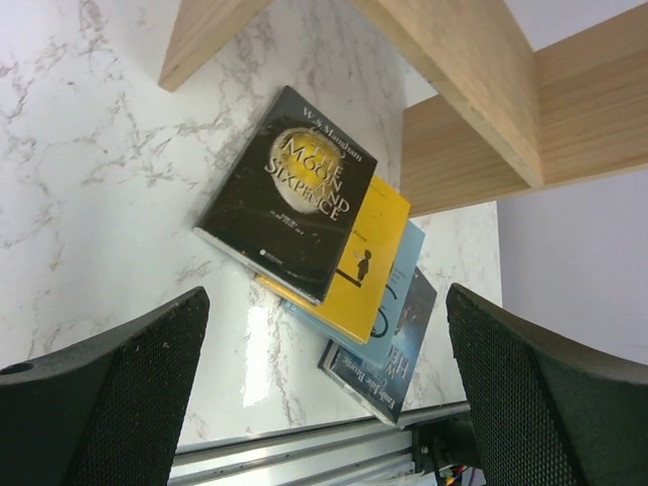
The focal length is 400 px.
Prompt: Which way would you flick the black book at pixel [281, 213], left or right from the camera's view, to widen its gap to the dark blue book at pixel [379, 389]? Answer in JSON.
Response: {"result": "left"}

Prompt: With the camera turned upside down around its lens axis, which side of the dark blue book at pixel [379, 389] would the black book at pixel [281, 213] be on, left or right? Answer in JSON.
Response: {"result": "right"}

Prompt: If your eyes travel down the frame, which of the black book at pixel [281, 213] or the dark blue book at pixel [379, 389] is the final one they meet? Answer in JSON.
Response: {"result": "the dark blue book"}

